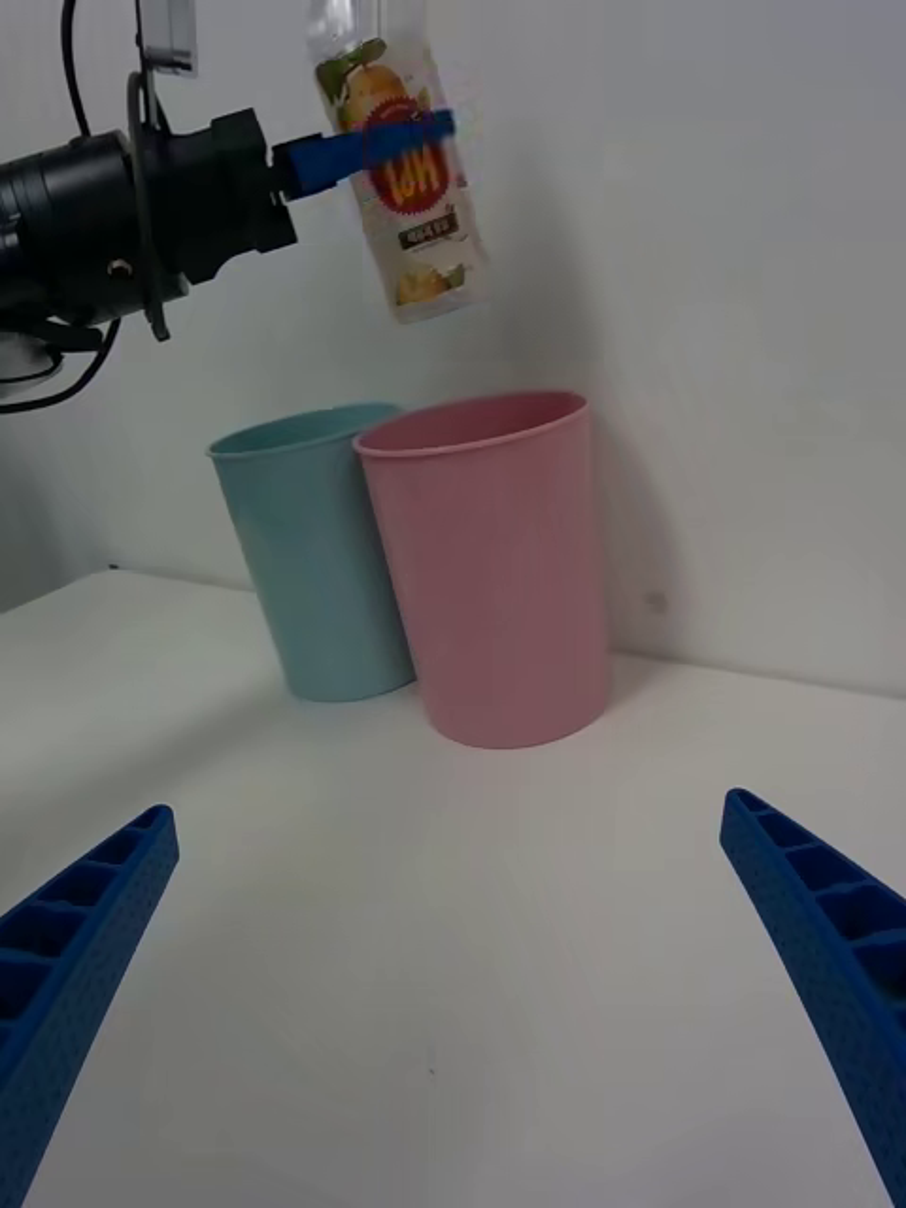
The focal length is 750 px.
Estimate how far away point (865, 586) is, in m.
0.490
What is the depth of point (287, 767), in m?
0.562
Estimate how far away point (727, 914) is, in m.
0.374
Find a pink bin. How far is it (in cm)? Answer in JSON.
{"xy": [503, 565], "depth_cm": 46.4}
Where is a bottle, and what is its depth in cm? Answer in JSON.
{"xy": [406, 172], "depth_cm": 37.2}
